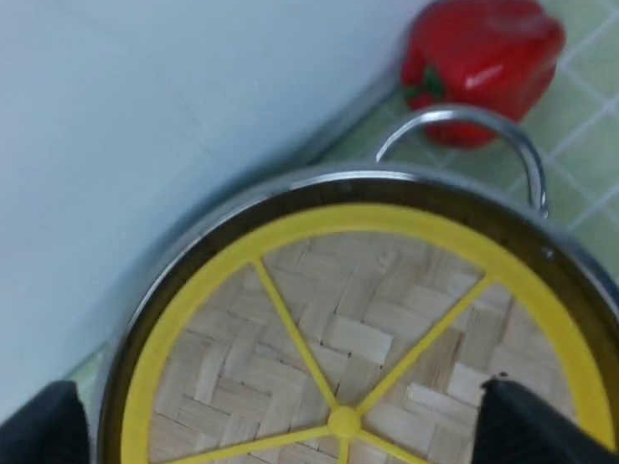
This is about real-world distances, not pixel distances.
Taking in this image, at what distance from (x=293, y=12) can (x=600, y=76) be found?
0.700 feet

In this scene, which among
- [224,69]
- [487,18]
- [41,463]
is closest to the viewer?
[41,463]

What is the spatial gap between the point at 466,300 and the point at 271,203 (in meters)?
0.099

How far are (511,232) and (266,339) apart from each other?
12.0 cm

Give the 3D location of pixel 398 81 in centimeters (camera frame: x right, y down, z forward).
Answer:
(5.1, -8.7, 44.5)

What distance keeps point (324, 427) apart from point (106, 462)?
99 mm

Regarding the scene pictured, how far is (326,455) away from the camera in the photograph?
0.307 m

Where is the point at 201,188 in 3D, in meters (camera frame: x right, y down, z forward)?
(-0.053, -0.021, 0.372)

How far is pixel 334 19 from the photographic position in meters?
0.344

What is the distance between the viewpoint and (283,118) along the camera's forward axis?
0.379 meters

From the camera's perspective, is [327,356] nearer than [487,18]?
Yes

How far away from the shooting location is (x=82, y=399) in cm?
41.8

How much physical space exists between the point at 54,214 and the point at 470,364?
7.06 inches

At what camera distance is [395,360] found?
31.4 cm

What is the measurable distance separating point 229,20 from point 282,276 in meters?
0.114

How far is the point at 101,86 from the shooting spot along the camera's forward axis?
25.8 centimetres

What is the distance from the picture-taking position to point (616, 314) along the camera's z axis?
339mm

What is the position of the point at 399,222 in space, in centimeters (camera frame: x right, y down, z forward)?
(4.0, -0.4, 34.1)

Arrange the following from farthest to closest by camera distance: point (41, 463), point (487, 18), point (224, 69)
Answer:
1. point (487, 18)
2. point (224, 69)
3. point (41, 463)

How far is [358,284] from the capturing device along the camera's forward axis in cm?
33.0

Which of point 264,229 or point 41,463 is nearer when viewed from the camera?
point 41,463

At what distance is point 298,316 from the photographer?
331 mm
